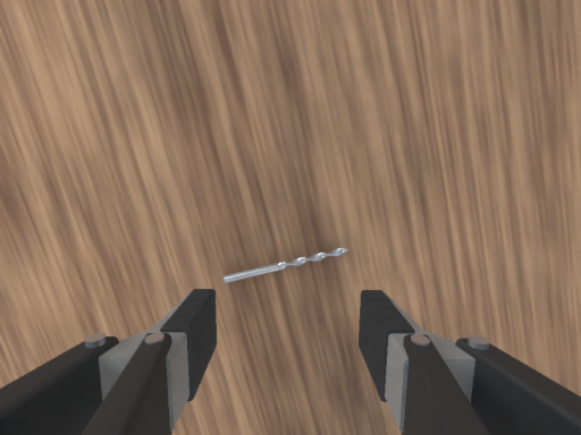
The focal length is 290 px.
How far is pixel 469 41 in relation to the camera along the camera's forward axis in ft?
0.428

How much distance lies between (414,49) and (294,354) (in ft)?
0.530

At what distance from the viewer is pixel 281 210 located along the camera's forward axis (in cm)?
14.3

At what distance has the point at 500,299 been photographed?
0.493 feet

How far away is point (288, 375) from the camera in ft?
0.516

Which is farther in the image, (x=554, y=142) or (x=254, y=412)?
(x=254, y=412)

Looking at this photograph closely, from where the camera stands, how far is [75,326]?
6.00 inches

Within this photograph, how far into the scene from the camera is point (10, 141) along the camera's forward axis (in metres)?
0.137

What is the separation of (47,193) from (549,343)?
0.271 meters

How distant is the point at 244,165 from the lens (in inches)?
5.48

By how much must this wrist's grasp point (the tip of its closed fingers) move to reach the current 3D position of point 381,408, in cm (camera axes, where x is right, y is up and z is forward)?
(5.2, -6.7, 4.8)

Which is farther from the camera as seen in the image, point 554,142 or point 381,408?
point 381,408

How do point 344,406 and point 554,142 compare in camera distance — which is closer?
point 554,142

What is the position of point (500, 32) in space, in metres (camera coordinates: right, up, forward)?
(0.095, 0.084, 0.130)

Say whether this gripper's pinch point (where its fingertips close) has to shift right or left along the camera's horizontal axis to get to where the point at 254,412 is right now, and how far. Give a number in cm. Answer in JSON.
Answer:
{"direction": "left", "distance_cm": 1.9}

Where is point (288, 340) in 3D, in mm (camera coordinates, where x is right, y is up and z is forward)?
(-1, -66, 154)

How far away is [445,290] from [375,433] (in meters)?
0.091

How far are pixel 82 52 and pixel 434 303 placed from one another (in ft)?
0.684

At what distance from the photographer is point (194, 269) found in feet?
0.484

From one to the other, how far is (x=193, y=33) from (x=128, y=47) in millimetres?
30

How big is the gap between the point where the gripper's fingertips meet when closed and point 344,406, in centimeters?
8.7

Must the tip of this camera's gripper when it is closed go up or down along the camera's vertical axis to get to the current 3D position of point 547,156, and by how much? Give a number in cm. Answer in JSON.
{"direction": "up", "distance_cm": 6.9}

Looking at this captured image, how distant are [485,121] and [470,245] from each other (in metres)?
0.060

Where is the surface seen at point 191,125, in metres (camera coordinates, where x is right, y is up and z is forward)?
(-0.047, 0.044, 0.136)

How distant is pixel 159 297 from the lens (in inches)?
5.90
